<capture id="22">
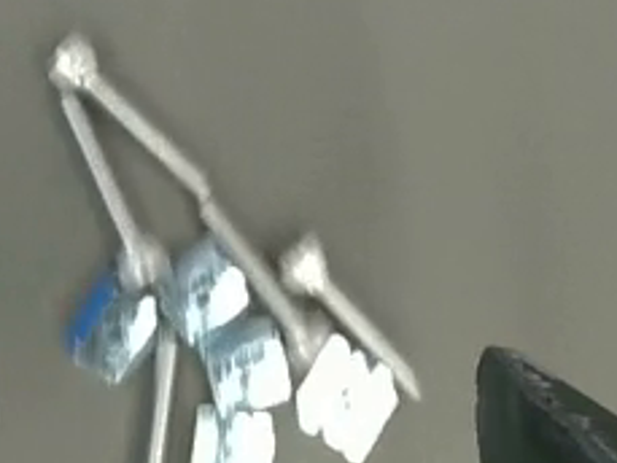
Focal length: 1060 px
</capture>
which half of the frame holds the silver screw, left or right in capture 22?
Left
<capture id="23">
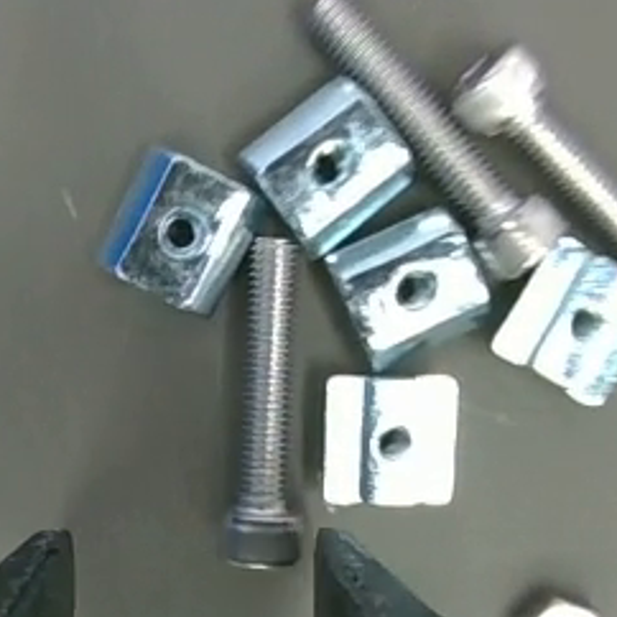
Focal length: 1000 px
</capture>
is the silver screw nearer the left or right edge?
Right
